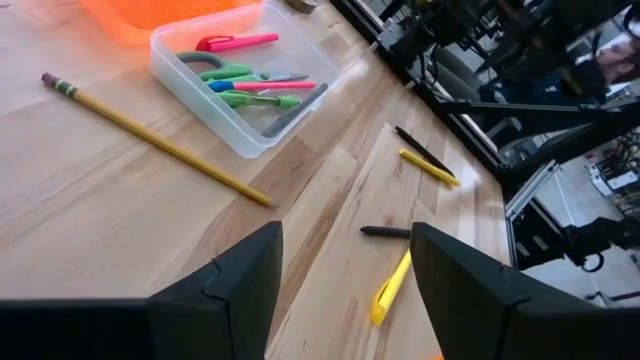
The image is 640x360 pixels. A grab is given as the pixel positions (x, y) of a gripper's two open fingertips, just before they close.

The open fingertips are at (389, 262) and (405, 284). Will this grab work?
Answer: Yes

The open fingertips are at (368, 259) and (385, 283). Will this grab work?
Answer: No

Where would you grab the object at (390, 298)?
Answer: [[377, 265], [406, 300]]

